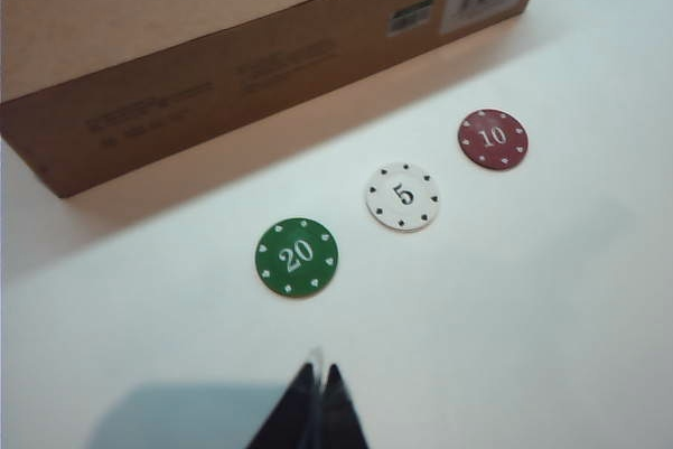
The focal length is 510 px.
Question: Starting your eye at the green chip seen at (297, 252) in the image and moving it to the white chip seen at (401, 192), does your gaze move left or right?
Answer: right

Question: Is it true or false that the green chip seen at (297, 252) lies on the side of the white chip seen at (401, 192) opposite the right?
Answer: true

